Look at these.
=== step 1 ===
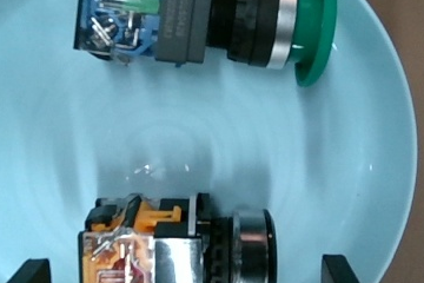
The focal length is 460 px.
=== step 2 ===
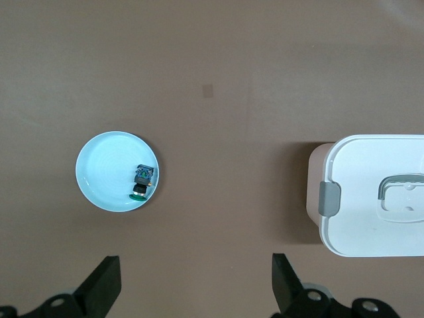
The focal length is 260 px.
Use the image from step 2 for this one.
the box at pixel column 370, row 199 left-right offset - Right by 30.3 centimetres.
